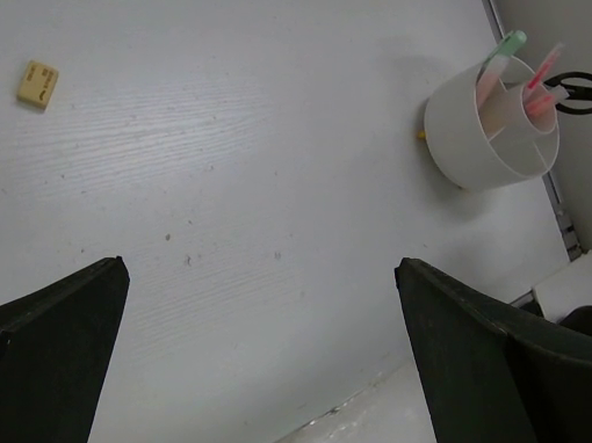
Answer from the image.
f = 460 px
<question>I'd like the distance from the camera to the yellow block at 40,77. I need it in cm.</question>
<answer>Around 36.0 centimetres.</answer>
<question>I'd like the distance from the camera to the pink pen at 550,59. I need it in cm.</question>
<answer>Around 45.9 centimetres.</answer>
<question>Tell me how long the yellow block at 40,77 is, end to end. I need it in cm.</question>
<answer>I'd guess 3.4 centimetres.</answer>
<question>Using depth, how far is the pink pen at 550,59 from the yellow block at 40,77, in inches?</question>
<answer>approx 19.0 inches</answer>
